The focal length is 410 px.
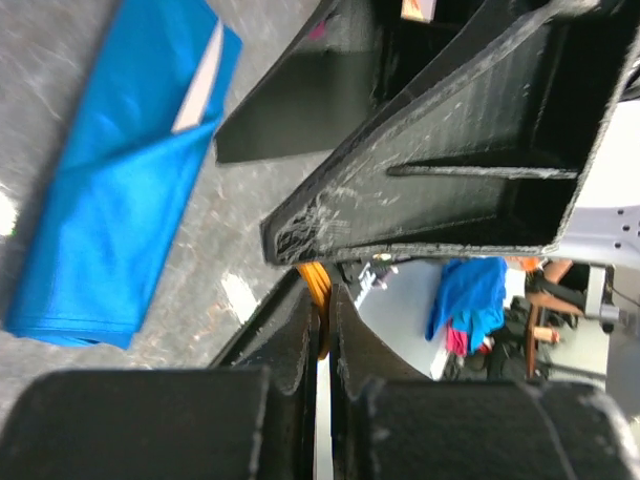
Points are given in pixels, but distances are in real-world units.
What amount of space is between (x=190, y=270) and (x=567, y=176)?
29.1 cm

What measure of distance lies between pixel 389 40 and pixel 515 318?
3.568 metres

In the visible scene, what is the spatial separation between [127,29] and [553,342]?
152.72 inches

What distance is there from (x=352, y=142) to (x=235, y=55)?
0.270 metres

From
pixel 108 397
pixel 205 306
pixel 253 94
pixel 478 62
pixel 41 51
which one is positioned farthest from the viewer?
pixel 205 306

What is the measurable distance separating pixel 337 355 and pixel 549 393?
2.25 inches

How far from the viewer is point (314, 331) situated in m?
0.102

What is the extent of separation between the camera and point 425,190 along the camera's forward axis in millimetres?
112

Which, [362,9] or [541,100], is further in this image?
[362,9]

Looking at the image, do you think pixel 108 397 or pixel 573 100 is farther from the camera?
pixel 573 100

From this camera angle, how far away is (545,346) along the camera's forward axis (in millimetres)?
3394

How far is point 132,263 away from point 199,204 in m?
0.090

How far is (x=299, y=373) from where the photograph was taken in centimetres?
7.2

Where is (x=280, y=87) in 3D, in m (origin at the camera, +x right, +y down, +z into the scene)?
(-0.015, -0.057, 0.155)

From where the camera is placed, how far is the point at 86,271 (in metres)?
0.240

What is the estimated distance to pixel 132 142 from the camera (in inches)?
10.62

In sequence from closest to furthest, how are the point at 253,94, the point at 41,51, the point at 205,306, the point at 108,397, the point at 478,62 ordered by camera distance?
1. the point at 108,397
2. the point at 478,62
3. the point at 253,94
4. the point at 41,51
5. the point at 205,306

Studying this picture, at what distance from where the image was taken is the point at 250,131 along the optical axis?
15.7cm

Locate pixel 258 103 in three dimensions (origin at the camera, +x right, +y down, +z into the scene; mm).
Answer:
(-23, -51, 154)

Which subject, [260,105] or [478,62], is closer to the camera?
[478,62]

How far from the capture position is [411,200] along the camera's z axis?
11.2 cm

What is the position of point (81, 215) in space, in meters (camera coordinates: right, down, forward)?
(-0.138, -0.014, 0.239)

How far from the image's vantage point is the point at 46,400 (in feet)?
0.106
